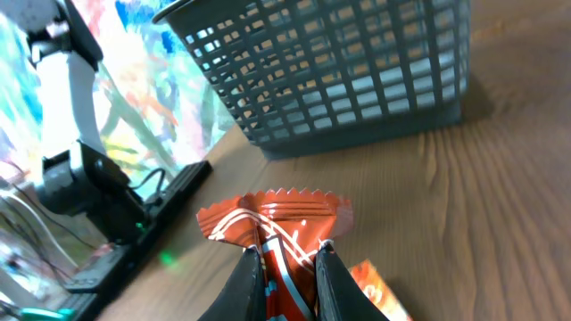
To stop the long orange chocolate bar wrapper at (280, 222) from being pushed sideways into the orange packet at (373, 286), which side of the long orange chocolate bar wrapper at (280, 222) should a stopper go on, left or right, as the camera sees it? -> right
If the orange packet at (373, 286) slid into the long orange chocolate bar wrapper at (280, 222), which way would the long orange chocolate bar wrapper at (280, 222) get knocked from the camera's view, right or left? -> left
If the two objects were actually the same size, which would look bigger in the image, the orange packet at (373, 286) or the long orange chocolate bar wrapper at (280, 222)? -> the long orange chocolate bar wrapper
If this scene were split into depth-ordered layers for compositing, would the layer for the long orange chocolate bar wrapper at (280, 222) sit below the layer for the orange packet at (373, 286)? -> no
